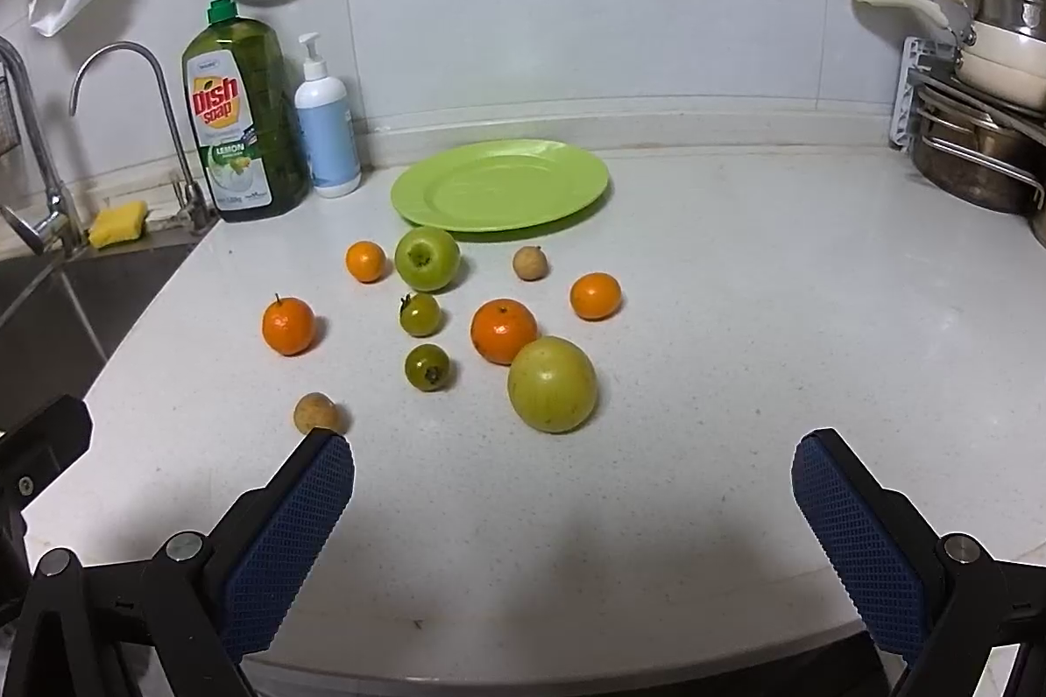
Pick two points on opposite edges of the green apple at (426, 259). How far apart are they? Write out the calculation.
Physical size ≈ 5.0 cm
Edge pixels: (394, 259), (459, 259)
Size in pixels = 459 − 394 = 65 px
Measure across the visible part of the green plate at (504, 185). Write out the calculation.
Physical size ≈ 22.2 cm
Edge pixels: (390, 196), (607, 175)
Size in pixels = √((607 − 390)² + (196 − 175)²) = 218 px
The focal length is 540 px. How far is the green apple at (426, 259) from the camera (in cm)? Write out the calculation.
Distance from the camera = focal length × physical size / size in pixels = 540 × 5.0 / 65 = 41.5 cm
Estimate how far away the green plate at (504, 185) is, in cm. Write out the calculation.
Distance from the camera = focal length × physical size / size in pixels = 540 × 22.2 / 218 = 55.0 cm
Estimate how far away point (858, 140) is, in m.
0.676
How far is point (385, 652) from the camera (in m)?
0.182
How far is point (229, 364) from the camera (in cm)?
33.9
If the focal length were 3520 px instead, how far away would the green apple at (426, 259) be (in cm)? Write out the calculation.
Distance from the camera = focal length × physical size / size in pixels = 3520 × 5.0 / 65 = 270.8 cm
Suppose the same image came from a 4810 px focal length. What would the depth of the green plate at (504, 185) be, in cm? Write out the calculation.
Distance from the camera = focal length × physical size / size in pixels = 4810 × 22.2 / 218 = 489.8 cm
